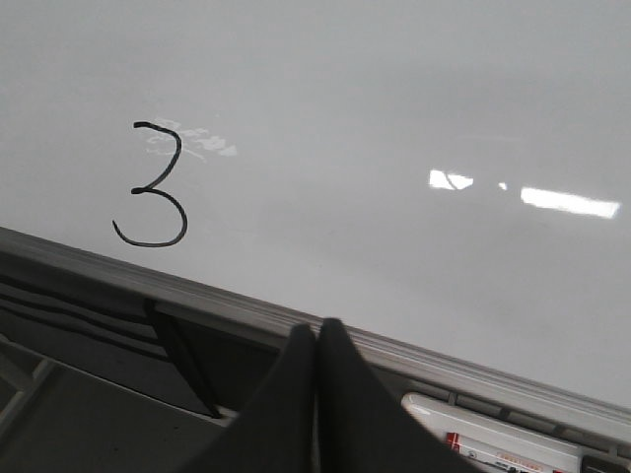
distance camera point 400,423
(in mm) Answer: Roughly 73 millimetres from the viewpoint.
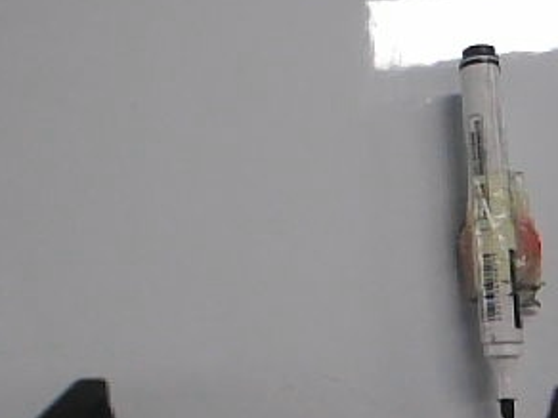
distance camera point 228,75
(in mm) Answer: Roughly 376 millimetres from the viewpoint.
